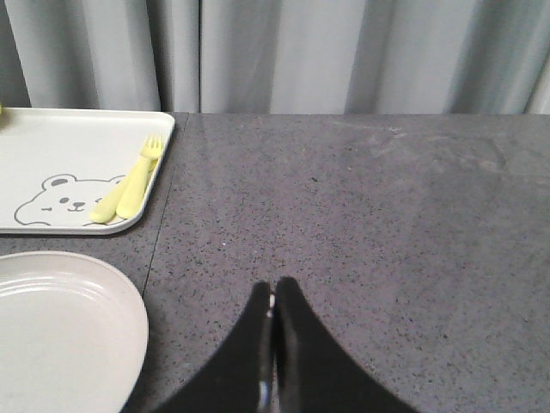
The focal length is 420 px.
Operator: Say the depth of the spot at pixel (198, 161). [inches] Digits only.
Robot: 20.9
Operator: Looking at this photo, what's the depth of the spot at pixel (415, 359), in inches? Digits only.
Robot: 12.4
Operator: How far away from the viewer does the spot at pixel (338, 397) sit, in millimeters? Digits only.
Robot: 63
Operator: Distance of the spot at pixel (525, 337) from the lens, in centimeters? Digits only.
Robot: 33.4
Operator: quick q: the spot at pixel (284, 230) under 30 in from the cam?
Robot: yes
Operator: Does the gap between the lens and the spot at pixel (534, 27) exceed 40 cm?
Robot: yes
